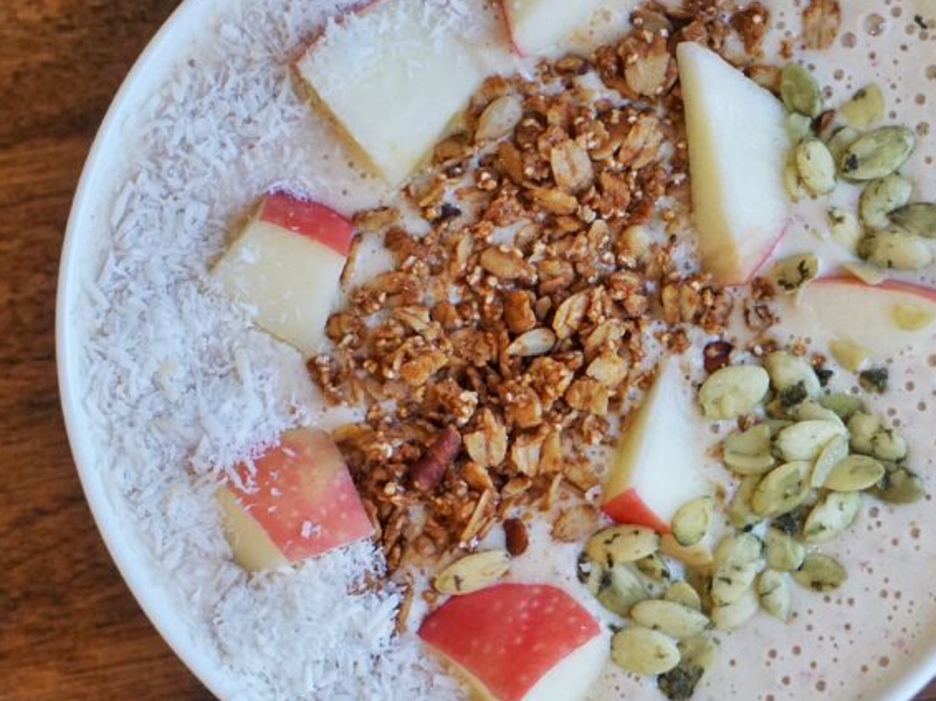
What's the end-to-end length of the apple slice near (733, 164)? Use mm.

34

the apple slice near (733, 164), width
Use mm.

16

